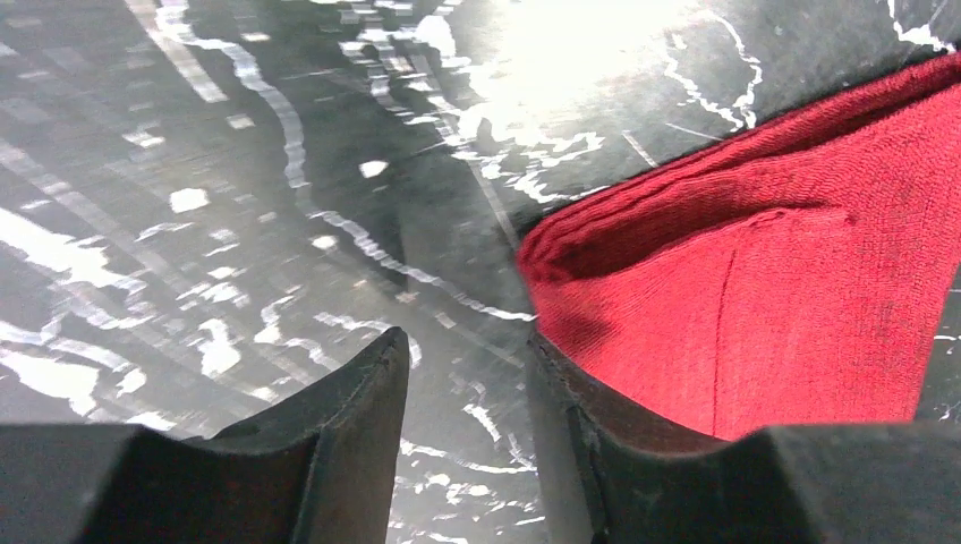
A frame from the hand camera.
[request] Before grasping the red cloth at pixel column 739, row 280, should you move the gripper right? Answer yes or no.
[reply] Yes.
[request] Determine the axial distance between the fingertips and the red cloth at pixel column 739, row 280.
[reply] 0.020 m.
